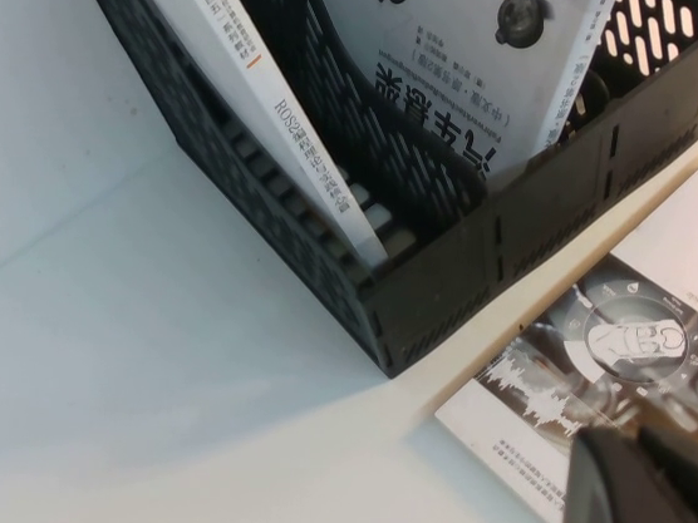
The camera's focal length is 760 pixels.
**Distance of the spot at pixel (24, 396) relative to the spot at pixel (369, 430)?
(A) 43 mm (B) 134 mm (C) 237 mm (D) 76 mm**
(C) 237 mm

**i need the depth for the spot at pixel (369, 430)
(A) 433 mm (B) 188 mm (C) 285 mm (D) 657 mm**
(A) 433 mm

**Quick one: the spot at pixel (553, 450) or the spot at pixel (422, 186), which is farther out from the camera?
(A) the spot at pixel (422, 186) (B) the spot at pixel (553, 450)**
(A) the spot at pixel (422, 186)

